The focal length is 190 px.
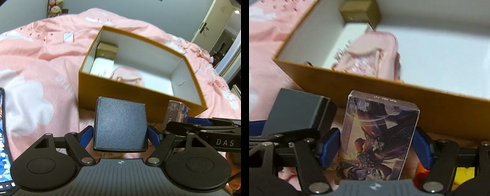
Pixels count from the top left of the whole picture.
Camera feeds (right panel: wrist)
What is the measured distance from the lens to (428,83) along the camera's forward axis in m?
0.278

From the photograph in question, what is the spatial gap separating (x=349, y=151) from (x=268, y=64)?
0.235 metres

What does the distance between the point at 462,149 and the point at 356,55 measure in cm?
21.7

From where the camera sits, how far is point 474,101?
0.455 ft

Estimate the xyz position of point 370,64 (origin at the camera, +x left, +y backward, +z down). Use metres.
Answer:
(-0.001, -0.261, -0.045)

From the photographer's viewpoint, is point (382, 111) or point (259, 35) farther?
point (259, 35)

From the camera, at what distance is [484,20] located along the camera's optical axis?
0.276 m

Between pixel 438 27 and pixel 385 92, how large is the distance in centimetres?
21.1

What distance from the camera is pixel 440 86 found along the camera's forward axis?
27.0 cm

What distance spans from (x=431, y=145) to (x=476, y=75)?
0.212m

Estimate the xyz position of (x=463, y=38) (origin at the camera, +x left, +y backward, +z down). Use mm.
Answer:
(-160, -293, -99)

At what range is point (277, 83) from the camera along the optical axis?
282 millimetres

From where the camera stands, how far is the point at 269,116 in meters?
0.203

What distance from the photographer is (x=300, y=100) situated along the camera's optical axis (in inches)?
7.72

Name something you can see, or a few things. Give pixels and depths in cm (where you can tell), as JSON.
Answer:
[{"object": "flat white box", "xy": [349, 40]}, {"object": "printed card box", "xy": [377, 140], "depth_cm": 13.6}, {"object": "small gold box", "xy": [360, 10], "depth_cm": 32.3}, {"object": "orange cardboard box", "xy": [434, 99], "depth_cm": 16.2}, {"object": "pink pouch", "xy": [369, 58], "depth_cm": 26.7}]

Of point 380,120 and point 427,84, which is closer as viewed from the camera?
point 380,120

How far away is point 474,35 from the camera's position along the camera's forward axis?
0.288m

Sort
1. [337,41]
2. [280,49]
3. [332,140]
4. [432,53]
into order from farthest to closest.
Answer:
[337,41]
[432,53]
[280,49]
[332,140]
